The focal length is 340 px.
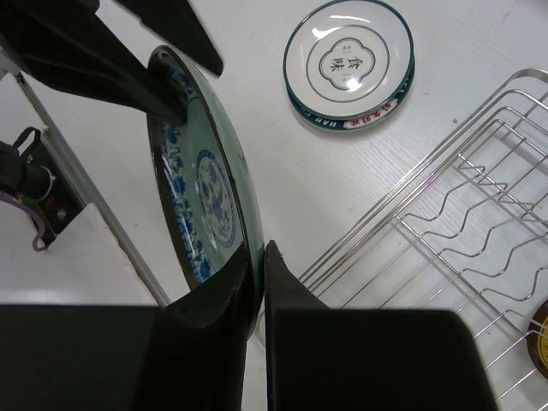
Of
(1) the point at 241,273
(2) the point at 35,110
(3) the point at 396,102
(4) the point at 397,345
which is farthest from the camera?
(2) the point at 35,110

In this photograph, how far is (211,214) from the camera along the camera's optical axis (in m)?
0.203

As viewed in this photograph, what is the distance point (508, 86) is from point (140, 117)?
56.9 cm

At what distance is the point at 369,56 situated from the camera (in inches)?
18.57

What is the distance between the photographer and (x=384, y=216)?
451 millimetres

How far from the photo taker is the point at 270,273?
10.3 centimetres

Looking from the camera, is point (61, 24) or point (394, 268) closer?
point (61, 24)

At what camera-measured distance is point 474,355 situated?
0.104ft

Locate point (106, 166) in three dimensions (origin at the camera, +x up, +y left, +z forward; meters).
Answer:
(0.080, 0.304, 0.605)

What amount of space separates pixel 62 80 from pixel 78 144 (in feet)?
1.731

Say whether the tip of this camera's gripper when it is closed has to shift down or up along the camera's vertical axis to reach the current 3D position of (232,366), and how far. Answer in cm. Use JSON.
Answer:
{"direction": "down", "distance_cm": 1.9}

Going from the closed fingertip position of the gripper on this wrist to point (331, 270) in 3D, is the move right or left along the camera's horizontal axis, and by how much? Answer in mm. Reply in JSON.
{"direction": "right", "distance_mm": 85}

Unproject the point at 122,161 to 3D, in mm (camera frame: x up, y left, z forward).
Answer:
(88, 270, 595)

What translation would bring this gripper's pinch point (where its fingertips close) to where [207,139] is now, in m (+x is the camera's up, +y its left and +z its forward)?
(0.054, 0.029, 0.028)

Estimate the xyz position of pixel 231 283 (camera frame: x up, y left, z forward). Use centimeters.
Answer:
(-2.1, 1.2, 9.4)

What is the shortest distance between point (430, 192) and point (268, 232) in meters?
0.228

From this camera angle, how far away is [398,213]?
1.462 feet

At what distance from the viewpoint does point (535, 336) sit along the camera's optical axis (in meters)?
0.355

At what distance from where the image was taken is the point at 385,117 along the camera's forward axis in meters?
0.454

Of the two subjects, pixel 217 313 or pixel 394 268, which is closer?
pixel 217 313

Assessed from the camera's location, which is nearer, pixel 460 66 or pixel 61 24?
pixel 61 24

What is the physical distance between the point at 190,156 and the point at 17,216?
62.9cm

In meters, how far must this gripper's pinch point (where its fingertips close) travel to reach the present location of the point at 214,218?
0.060

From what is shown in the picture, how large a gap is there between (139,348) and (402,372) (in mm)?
25

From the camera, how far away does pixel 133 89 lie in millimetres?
170

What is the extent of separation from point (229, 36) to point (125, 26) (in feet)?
0.762

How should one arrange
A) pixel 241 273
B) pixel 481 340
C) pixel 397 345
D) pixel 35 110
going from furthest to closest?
pixel 35 110 → pixel 481 340 → pixel 241 273 → pixel 397 345
